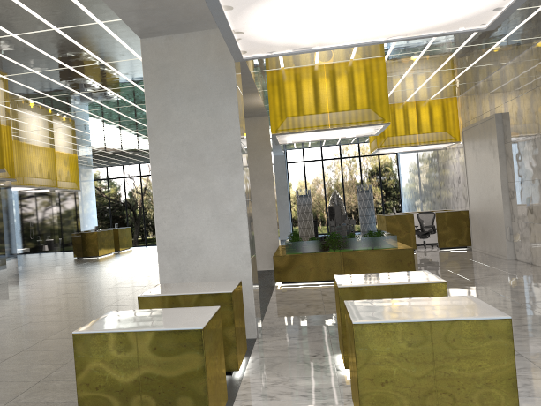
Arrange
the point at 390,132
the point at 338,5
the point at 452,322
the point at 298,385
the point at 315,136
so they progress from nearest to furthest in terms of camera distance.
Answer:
the point at 452,322 → the point at 338,5 → the point at 298,385 → the point at 315,136 → the point at 390,132

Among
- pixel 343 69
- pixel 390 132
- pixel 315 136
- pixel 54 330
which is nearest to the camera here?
pixel 54 330

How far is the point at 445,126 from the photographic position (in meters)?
31.6

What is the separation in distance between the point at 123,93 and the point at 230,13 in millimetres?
15234

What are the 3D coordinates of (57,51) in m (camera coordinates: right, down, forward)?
(-4.51, -3.27, 15.66)

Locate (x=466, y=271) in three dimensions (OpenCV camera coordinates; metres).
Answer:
(5.27, 1.91, 22.68)

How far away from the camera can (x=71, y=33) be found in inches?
561

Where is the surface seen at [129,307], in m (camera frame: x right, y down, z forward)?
(-3.44, 2.57, 18.20)

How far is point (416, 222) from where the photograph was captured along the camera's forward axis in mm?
34838

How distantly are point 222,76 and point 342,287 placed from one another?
4837 mm

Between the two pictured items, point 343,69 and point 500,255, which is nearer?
point 343,69

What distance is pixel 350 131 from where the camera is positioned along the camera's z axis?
870 inches

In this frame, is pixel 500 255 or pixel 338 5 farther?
pixel 500 255

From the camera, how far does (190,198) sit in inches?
518

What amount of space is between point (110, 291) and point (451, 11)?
15.9 m

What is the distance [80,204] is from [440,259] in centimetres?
2823

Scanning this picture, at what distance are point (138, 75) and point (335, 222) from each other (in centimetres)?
854

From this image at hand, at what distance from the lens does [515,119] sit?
2400 cm

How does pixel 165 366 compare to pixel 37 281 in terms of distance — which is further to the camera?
pixel 37 281

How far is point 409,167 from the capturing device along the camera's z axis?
47243 mm

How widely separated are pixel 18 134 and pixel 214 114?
730 inches

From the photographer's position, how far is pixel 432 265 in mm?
25196

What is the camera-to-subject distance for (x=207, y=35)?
43.2ft
